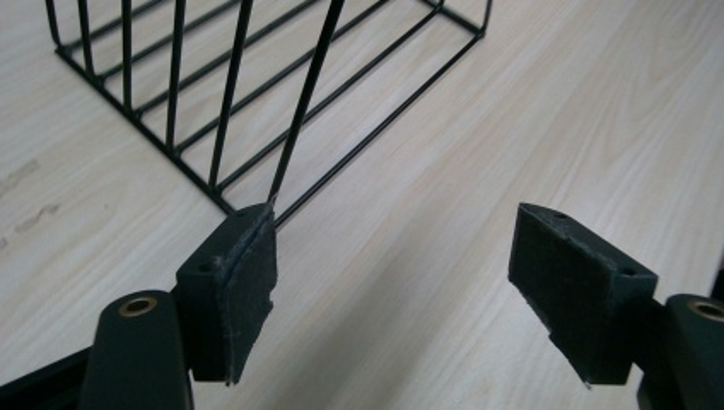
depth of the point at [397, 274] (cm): 17.1
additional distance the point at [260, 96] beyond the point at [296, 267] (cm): 3.7
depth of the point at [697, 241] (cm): 19.2
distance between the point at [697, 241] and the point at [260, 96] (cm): 24.5
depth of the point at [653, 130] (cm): 22.0
